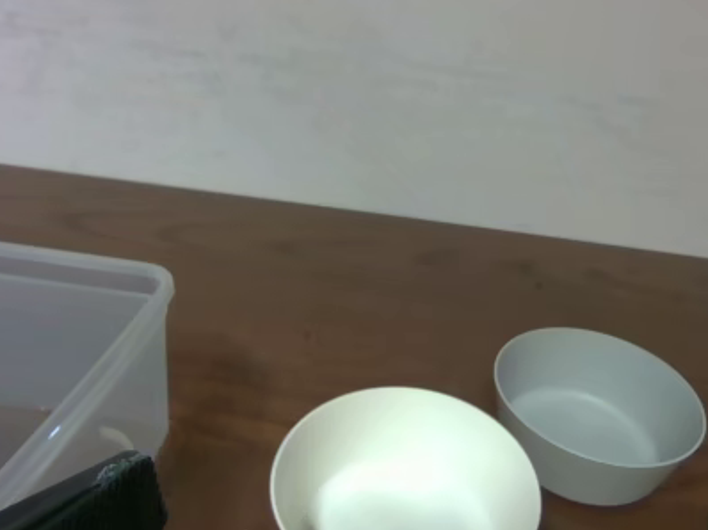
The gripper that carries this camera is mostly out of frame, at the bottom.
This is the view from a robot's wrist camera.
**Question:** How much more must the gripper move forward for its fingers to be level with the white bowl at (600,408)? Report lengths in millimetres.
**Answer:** About 247 millimetres.

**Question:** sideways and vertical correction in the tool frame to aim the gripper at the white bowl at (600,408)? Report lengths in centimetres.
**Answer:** 11.3 centimetres to the right; 15.5 centimetres down.

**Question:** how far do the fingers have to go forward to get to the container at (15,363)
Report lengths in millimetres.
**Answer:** About 187 millimetres.

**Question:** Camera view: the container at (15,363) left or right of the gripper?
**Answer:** Left.

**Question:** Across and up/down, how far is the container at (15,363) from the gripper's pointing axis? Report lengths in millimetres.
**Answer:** 219 millimetres to the left; 86 millimetres down.

